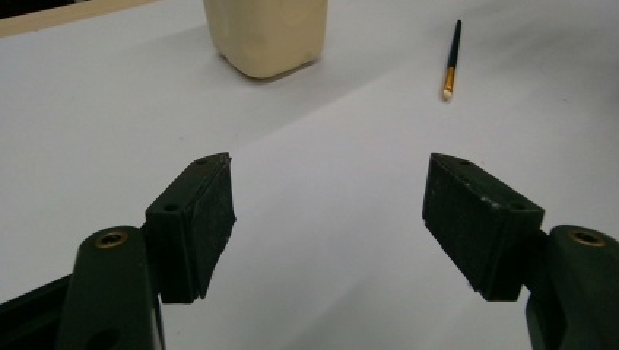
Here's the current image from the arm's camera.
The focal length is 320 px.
1. camera to the spot at (x=62, y=99) distance pls
(Unit: metres)
I'd estimate 0.240 m.
2. Less than 0.22 m from the camera: is that where the spot at (x=289, y=308) is?
yes
3. Roughly how far is the spot at (x=367, y=131) from the spot at (x=356, y=264) in the actual scene (metres)?
0.103 m
4. Along the viewing direction, how far away is the spot at (x=251, y=21) (metres)?
0.220 m, roughly.
5. Is the spot at (x=367, y=131) more in the foreground than the spot at (x=219, y=164)?
no
